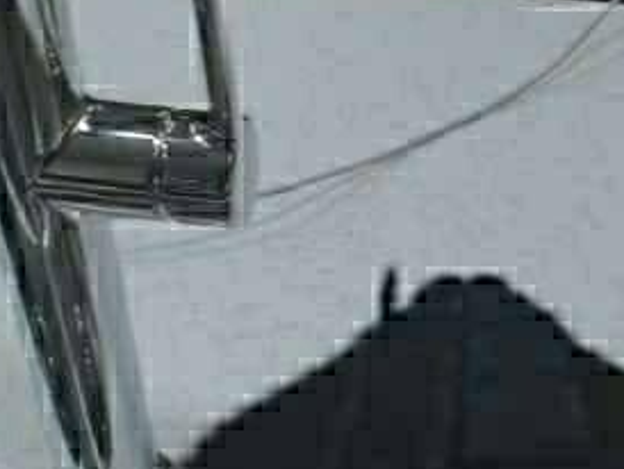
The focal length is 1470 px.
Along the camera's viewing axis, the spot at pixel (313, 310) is 68.3 centimeters out.
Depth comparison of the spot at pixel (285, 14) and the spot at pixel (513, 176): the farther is the spot at pixel (285, 14).
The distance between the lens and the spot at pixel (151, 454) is 58.9 centimeters.
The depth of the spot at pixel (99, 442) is 56.4 centimeters.
